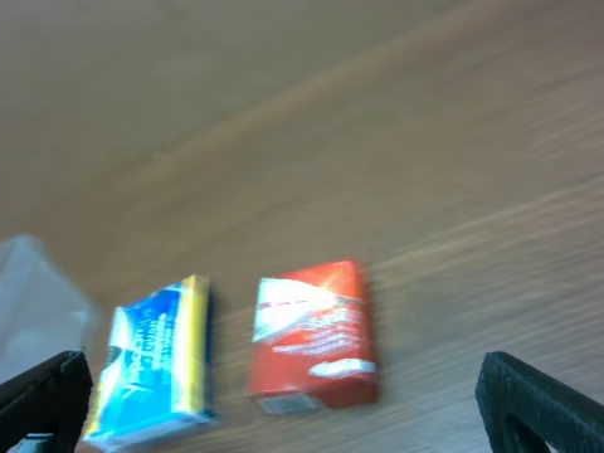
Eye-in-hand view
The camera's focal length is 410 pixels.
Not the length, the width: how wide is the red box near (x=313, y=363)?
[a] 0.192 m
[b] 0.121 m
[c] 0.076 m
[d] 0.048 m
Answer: c
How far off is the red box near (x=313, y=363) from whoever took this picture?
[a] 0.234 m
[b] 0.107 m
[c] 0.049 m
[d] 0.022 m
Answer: a
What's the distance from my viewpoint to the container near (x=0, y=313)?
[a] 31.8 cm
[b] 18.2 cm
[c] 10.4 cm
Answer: a
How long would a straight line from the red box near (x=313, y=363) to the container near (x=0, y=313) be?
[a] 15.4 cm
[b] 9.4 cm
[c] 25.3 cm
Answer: c
